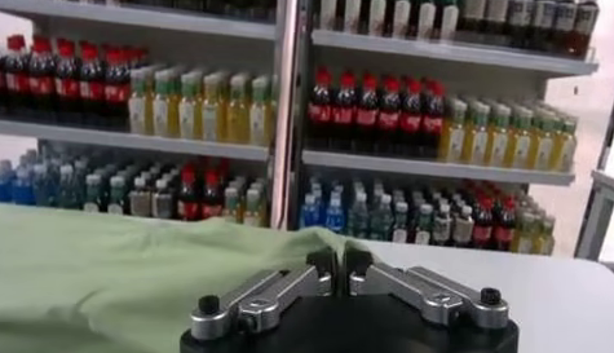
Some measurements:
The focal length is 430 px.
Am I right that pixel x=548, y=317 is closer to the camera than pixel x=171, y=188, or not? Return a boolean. True
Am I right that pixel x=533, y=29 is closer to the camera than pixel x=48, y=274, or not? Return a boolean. False
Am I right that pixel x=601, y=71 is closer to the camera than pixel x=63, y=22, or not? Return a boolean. True
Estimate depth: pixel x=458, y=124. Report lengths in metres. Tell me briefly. Close to 1.30 m.
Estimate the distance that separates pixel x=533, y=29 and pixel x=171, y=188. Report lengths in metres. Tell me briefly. About 1.23 m.
